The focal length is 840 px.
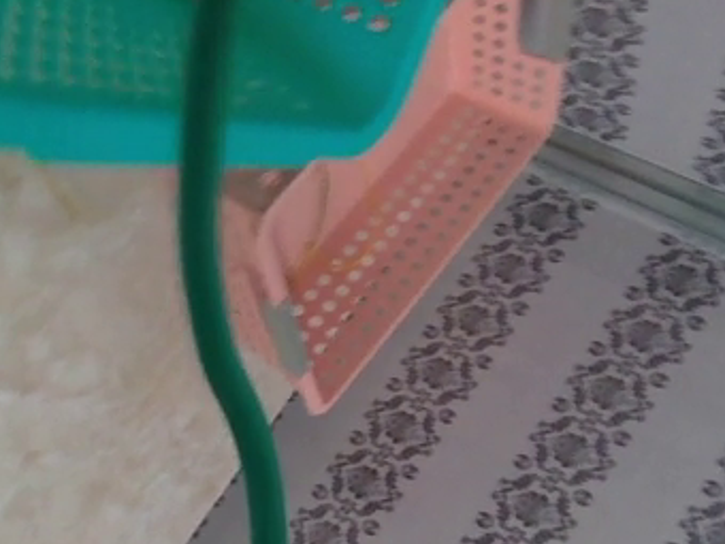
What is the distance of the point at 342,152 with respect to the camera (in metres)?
0.358

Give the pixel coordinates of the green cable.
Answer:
(201,280)

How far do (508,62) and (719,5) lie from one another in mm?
137

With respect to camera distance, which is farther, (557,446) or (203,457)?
(557,446)

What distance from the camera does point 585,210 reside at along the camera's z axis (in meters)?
0.809

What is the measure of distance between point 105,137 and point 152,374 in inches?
11.40

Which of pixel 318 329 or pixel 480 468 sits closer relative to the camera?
pixel 318 329

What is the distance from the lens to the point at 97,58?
0.262m

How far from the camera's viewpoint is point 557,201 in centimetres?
81.7

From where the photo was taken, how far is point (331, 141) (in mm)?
347

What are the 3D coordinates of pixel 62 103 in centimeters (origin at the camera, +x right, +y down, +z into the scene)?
(-7.9, -4.4, 22.1)

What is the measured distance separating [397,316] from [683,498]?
0.297m

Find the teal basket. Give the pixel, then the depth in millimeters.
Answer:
(37,90), 217 millimeters

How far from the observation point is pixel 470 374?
29.90 inches

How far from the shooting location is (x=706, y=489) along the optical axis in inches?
26.80

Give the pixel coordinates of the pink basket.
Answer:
(429,205)

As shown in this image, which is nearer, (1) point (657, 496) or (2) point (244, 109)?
(2) point (244, 109)

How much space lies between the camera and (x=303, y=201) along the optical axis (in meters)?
0.560

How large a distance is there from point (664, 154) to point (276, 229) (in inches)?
15.21

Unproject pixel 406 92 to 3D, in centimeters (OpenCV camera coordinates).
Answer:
(1.8, -7.7, 38.1)
